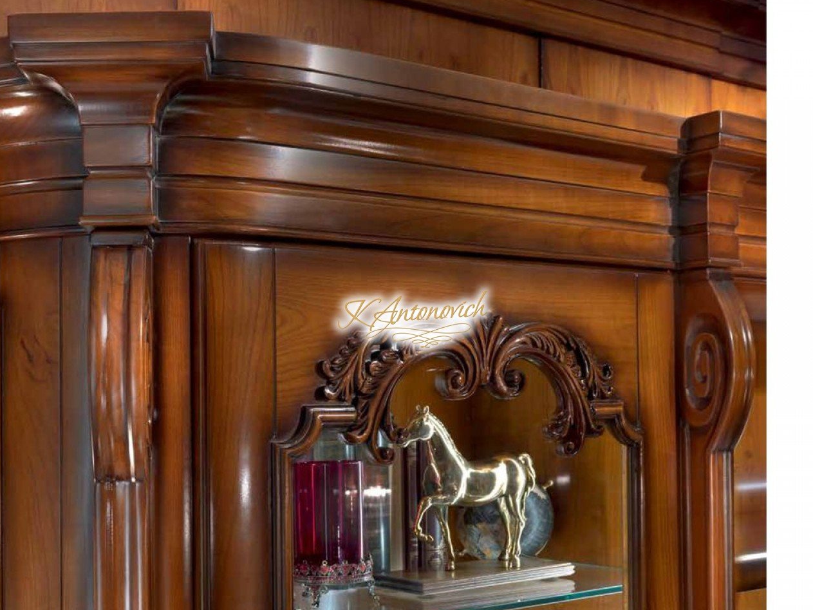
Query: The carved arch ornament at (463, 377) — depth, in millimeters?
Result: ~2324 millimeters
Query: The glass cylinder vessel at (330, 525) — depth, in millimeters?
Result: ~2329 millimeters
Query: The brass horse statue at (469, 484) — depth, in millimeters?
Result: ~2432 millimeters
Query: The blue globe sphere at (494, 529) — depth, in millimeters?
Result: ~2496 millimeters
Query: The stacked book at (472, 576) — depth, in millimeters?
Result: ~2376 millimeters
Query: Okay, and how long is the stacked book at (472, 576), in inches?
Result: ~10.3 inches
